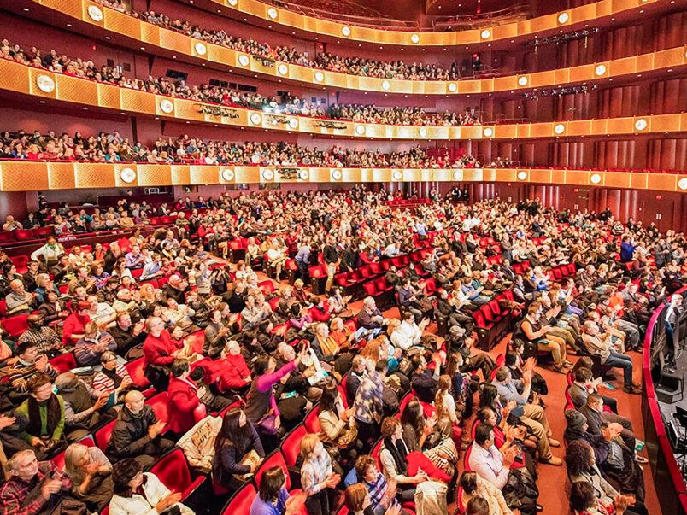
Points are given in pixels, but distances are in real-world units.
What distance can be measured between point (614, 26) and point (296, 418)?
20752 mm

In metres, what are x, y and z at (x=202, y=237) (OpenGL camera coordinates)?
(-3.71, 0.57, -13.08)

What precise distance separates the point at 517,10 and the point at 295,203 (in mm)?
14876

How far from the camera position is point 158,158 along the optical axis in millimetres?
15921

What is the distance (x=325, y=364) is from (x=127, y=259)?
5666 millimetres

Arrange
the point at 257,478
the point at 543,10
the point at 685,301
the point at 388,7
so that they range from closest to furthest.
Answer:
the point at 257,478 < the point at 685,301 < the point at 543,10 < the point at 388,7

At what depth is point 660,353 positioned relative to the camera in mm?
6232

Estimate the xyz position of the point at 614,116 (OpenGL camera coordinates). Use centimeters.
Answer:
(1166, 606, -1800)

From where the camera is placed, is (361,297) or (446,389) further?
(361,297)

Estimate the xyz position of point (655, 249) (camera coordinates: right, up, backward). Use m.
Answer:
(8.50, 0.20, -11.45)

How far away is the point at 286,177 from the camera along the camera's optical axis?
64.6ft

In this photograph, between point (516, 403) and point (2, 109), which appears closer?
point (516, 403)

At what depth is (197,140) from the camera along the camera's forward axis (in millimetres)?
19426

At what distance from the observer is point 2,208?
13.3 m

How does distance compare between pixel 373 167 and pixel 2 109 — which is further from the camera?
pixel 373 167

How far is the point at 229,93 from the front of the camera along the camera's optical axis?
63.4 feet

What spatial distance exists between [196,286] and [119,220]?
694cm

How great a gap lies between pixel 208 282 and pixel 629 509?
22.3ft

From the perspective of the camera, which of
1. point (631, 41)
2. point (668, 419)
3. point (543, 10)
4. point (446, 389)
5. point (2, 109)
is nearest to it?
point (446, 389)

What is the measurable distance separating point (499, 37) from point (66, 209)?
18380mm

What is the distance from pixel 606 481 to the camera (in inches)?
151

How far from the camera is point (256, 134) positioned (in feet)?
73.0

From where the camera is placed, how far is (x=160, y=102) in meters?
16.0
